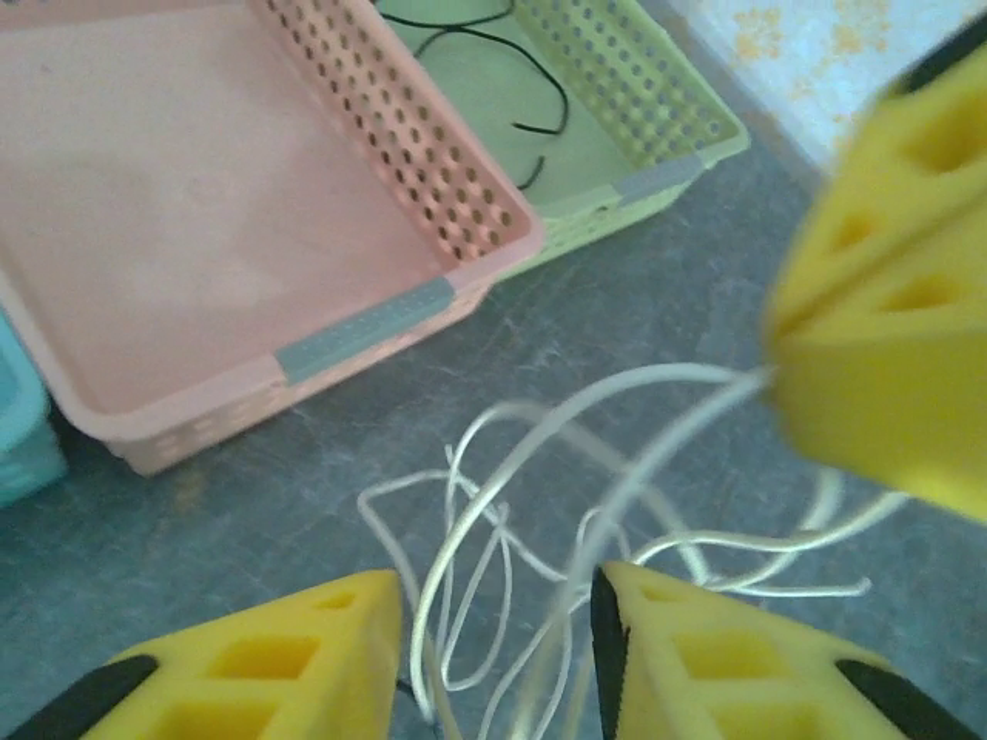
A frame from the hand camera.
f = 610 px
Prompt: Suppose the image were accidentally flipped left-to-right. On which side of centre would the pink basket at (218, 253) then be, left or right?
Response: right

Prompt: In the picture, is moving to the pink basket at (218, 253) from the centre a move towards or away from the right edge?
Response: away from

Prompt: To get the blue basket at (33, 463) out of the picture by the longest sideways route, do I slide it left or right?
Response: right

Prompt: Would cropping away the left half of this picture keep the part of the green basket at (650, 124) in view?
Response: yes

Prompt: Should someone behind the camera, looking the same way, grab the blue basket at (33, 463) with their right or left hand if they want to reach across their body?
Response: right

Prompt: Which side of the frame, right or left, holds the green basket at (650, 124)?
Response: right

